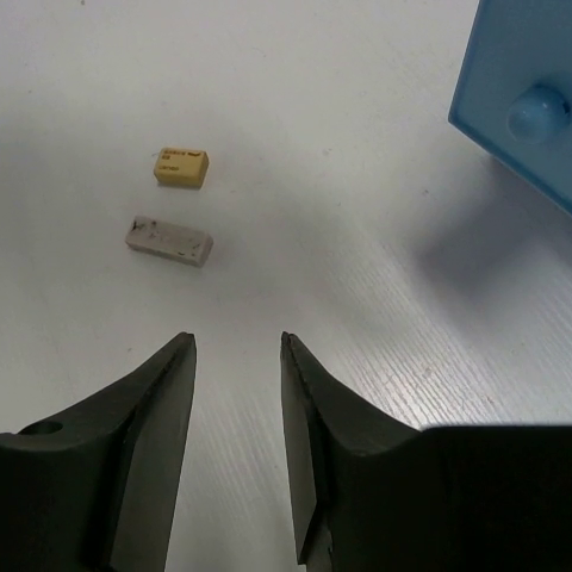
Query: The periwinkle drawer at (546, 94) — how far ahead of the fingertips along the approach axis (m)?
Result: Approximately 0.070 metres.
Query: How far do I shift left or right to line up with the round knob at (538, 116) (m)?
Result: Just about 0.101 metres to the right.
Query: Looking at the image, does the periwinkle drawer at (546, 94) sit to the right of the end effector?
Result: Yes
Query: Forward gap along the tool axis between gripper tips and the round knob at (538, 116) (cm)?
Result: About 6.5 centimetres.
